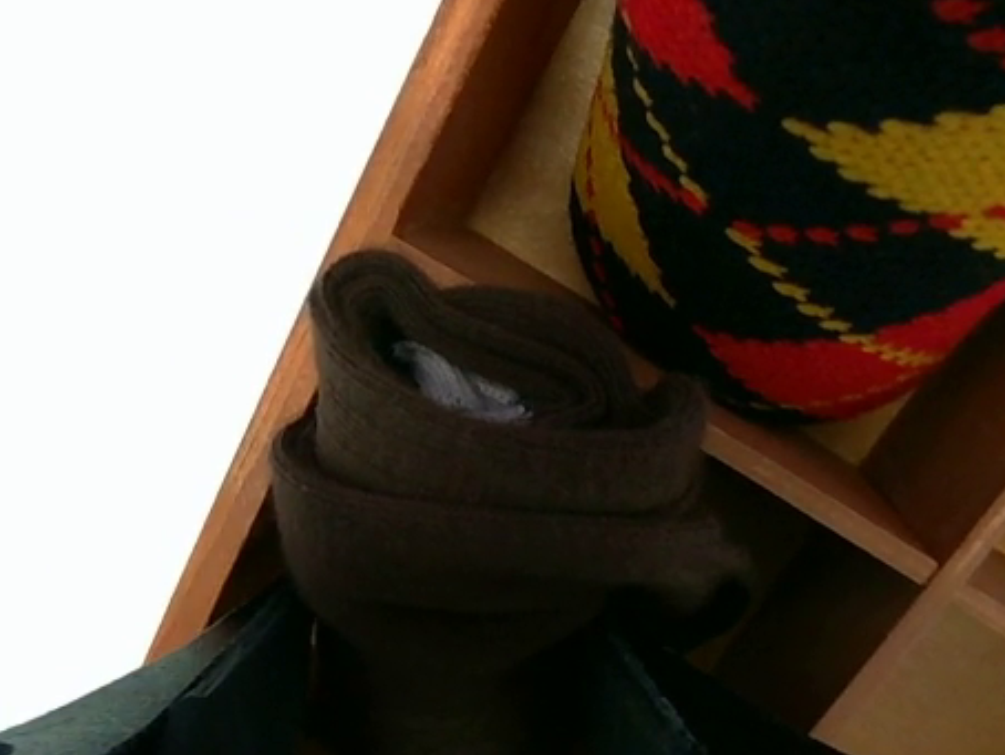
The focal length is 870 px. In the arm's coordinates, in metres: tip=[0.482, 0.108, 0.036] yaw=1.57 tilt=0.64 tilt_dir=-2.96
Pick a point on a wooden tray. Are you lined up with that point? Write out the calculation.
Wooden tray: at (437, 116)
Where the gripper would land, going straight down: (442, 602)
Gap right in the picture ≈ 0.005 m
Gap up in the picture ≈ 0.074 m
Picture right, in the arm's axes = (cos(yaw), sin(yaw)) = (cos(1.57), sin(1.57)) = (0.001, 1.000)
Picture up, in the arm's axes = (-sin(yaw), cos(yaw)) = (-1.000, 0.001)
Move = gap right × picture right + gap up × picture up = 0.005 × (0.001, 1.000) + 0.074 × (-1.000, 0.001) = (-0.074, 0.005) m
Goal = tip + move = (0.482, 0.108) + (-0.074, 0.005) = (0.408, 0.113) m
Distance to move = √((-0.074)² + 0.005²) = 0.074 m
Lined up (within 0.02 m)? 0.074 ≥ 0.02, so no
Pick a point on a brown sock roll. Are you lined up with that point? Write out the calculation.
Brown sock roll: at (481, 472)
Where the gripper would land, going straight down: (442, 602)
Gap right in the picture ≈ 0.013 m
Gap up in the picture ≈ 0.034 m
Picture right, in the arm's axes = (cos(yaw), sin(yaw)) = (cos(1.57), sin(1.57)) = (0.001, 1.000)
Picture up, in the arm's axes = (-sin(yaw), cos(yaw)) = (-1.000, 0.001)
Move = gap right × picture right + gap up × picture up = 0.013 × (0.001, 1.000) + 0.034 × (-1.000, 0.001) = (-0.034, 0.013) m
Goal = tip + move = (0.482, 0.108) + (-0.034, 0.013) = (0.448, 0.121) m
Distance to move = √((-0.034)² + 0.013²) = 0.036 m
Lined up (within 0.02 m)? 0.036 ≥ 0.02, so no
